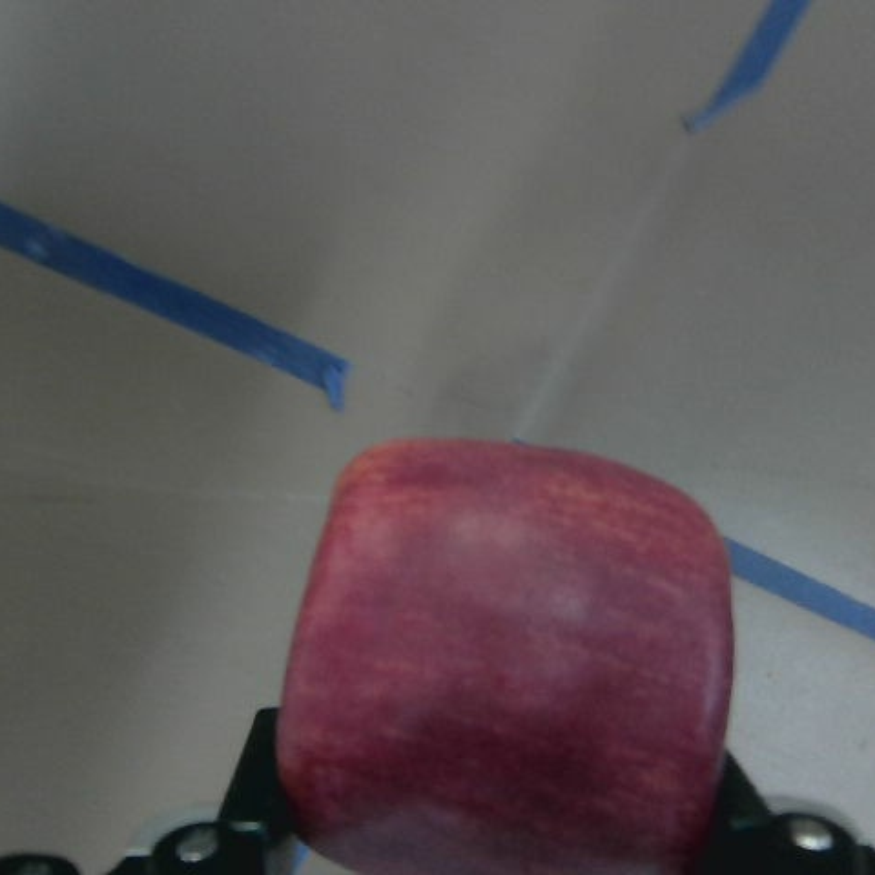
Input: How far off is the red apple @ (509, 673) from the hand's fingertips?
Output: about 4.6 centimetres
